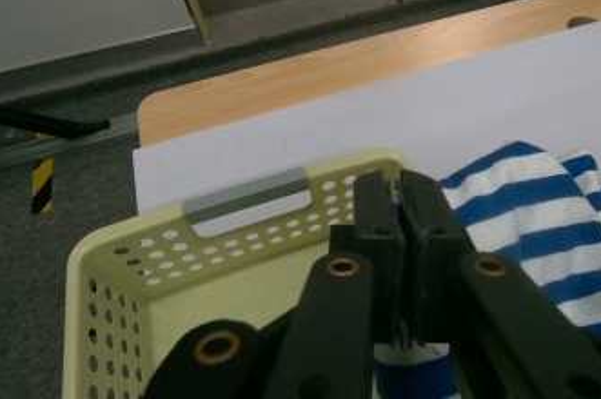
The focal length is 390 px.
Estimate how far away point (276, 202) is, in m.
0.339
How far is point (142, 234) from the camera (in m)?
0.238
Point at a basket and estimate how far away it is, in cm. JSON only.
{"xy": [160, 276], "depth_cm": 27.3}
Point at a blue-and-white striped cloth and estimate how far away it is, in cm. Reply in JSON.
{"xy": [540, 213], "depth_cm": 12.6}
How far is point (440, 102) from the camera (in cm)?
40.0
